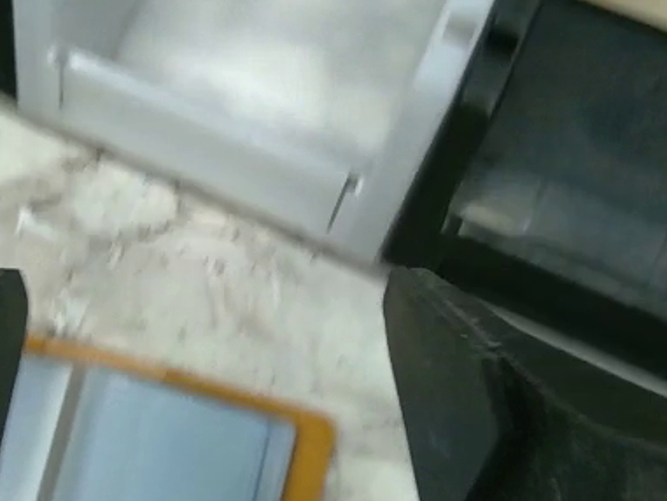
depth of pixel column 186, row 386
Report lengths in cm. Depth: 25.2cm.
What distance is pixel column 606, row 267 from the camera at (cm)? About 25.2cm from the camera.
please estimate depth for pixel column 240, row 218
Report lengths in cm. 25.5cm from the camera.
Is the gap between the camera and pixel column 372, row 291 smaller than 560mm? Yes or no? yes
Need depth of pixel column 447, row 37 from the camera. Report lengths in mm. About 178mm.
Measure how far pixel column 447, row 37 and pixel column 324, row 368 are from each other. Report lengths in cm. ~11.9cm
